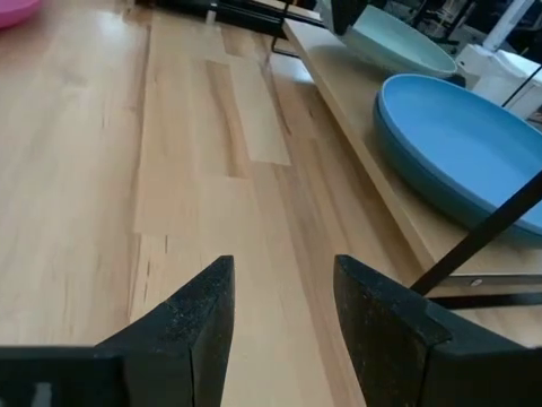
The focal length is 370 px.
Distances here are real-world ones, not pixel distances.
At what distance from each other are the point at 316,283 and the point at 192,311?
0.643 feet

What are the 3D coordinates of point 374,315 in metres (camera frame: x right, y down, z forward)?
(0.022, 0.024, 0.078)

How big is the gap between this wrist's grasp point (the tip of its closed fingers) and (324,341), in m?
0.138

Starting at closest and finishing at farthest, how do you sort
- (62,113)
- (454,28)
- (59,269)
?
1. (59,269)
2. (62,113)
3. (454,28)

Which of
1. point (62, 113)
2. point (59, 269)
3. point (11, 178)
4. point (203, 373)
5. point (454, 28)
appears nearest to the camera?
point (203, 373)

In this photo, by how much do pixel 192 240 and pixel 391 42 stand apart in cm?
39.5

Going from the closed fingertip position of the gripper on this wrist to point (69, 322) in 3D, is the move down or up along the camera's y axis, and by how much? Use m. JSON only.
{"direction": "down", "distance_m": 0.042}

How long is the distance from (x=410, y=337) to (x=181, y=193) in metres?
0.229

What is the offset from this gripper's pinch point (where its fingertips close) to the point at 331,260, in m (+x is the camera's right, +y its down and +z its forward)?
(0.040, 0.024, 0.168)

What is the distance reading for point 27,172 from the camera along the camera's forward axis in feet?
0.773

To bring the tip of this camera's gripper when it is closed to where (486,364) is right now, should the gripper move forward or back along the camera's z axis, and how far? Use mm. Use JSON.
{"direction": "back", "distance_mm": 63}

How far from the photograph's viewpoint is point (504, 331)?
287 mm

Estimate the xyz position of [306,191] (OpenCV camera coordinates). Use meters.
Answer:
(0.031, -0.010, 0.324)

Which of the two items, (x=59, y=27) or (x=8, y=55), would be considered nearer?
(x=8, y=55)

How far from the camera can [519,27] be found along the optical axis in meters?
3.920

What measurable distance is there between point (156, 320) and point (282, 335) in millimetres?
167

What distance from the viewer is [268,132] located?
1.210ft

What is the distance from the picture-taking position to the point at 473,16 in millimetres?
3897

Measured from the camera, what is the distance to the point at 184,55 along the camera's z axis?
42.5 cm

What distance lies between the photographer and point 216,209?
27.2 centimetres

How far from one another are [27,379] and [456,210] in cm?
27.1

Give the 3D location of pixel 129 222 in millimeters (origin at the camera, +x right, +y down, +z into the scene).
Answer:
(-94, 12, 237)

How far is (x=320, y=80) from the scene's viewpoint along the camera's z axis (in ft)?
1.297

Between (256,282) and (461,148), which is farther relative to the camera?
(461,148)

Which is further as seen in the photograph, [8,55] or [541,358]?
[8,55]

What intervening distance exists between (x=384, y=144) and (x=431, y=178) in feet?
0.169

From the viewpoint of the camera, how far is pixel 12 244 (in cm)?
19.8
